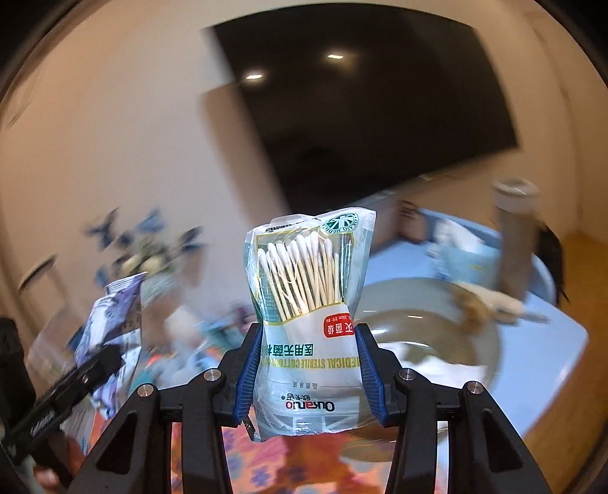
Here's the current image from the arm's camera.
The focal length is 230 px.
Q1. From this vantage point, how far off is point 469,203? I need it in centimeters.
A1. 71.3 centimeters

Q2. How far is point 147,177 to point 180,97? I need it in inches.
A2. 8.5 inches

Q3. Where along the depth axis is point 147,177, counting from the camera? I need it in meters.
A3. 0.445 meters

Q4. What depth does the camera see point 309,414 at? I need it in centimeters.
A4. 9.8 centimeters

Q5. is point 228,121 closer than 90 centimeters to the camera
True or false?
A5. True

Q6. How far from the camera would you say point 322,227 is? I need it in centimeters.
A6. 14.6 centimeters

